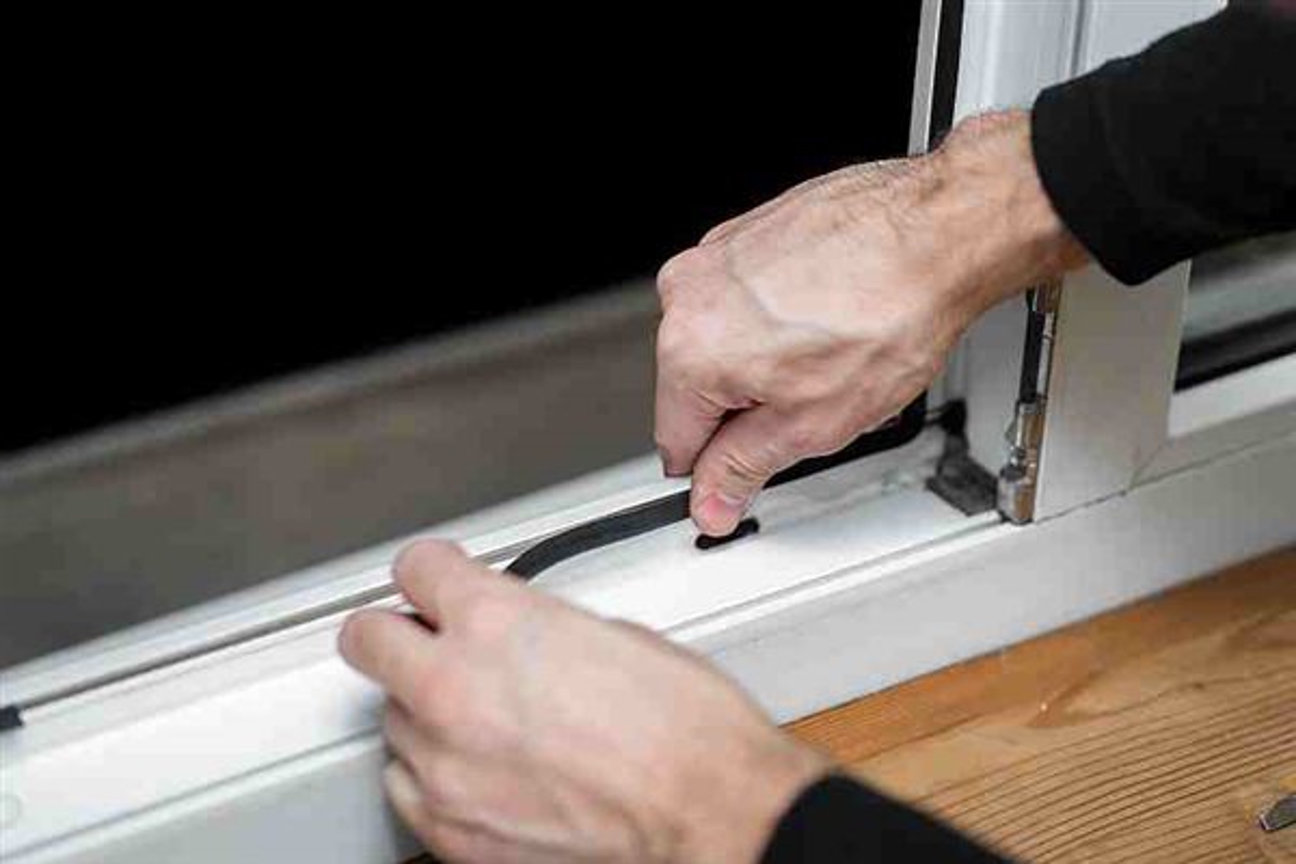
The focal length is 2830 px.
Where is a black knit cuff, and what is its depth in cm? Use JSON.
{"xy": [1091, 184], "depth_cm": 87.5}
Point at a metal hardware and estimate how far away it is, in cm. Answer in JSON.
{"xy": [1029, 409], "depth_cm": 99.2}
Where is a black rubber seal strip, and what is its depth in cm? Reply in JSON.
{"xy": [679, 502], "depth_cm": 97.3}
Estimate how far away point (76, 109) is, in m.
1.43
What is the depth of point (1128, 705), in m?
1.00
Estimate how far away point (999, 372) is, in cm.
100.5
